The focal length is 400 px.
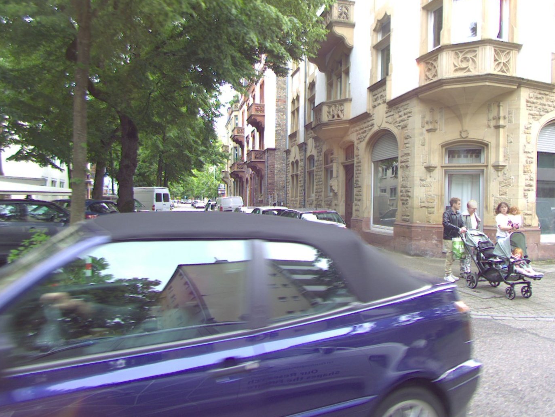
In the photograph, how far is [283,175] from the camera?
25259 mm

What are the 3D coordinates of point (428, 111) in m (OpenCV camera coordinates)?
(4.25, -2.63, 11.10)

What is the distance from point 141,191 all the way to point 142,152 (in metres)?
3.50

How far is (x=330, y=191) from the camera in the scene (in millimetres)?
17627

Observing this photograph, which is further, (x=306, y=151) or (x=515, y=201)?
(x=306, y=151)

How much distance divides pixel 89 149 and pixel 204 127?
7597 millimetres

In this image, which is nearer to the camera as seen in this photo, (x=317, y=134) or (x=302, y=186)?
(x=317, y=134)

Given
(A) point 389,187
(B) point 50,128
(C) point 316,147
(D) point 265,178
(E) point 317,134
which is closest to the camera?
(B) point 50,128

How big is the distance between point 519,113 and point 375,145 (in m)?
4.79

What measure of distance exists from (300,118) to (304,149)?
193cm

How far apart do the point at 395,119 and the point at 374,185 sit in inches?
119

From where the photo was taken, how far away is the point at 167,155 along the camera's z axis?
36.6 metres

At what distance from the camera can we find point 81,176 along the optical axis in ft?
26.2

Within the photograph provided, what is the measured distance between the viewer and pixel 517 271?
672 centimetres

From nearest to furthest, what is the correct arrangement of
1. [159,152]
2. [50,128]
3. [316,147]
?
1. [50,128]
2. [316,147]
3. [159,152]

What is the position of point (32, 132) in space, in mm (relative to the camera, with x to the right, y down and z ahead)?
(-6796, -2036, 11167)

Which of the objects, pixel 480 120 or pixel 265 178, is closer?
pixel 480 120

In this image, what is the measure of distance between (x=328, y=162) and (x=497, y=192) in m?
8.47

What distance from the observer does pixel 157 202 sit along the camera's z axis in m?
30.0

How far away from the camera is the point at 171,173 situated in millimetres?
43040

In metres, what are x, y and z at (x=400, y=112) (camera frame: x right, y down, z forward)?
(3.73, -2.79, 11.94)

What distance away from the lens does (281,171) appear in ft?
102

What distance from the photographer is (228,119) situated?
186 feet
